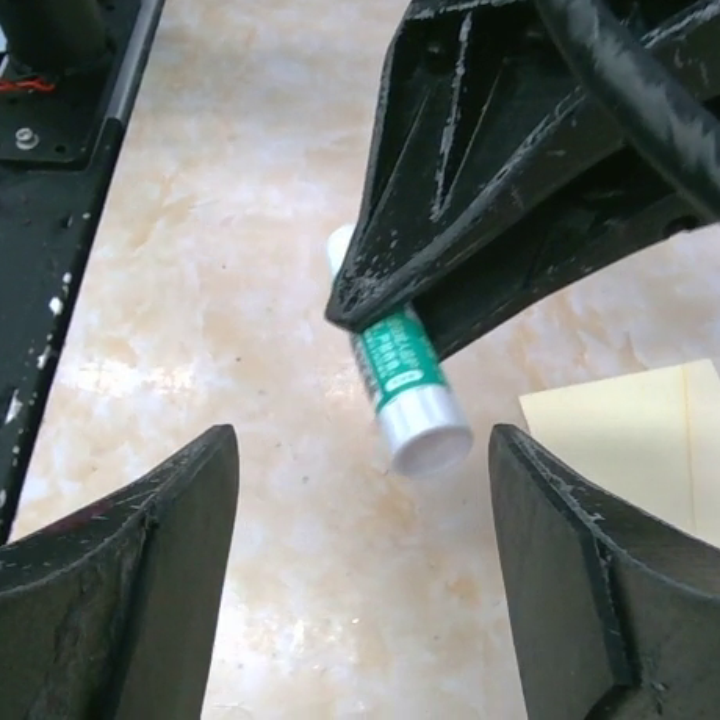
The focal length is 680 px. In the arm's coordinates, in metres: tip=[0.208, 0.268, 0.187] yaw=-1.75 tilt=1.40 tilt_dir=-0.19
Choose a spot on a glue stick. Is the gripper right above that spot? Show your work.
Glue stick: at (417, 407)
Spot straight below the gripper: (350, 597)
Error right in the picture ≈ 0.011 m
Error up in the picture ≈ 0.007 m
Picture right, in the arm's axes = (cos(yaw), sin(yaw)) = (cos(-1.75), sin(-1.75)) = (-0.178, -0.984)
Picture up, in the arm's axes = (-sin(yaw), cos(yaw)) = (0.984, -0.178)
Move = error right × picture right + error up × picture up = 0.011 × (-0.178, -0.984) + 0.007 × (0.984, -0.178) = (0.005, -0.012) m
Goal = tip + move = (0.208, 0.268) + (0.005, -0.012) = (0.213, 0.256) m
Length of the move = √(0.005² + (-0.012)²) = 0.013 m
Lined up (within 0.02 m)? 0.013 < 0.02, so yes
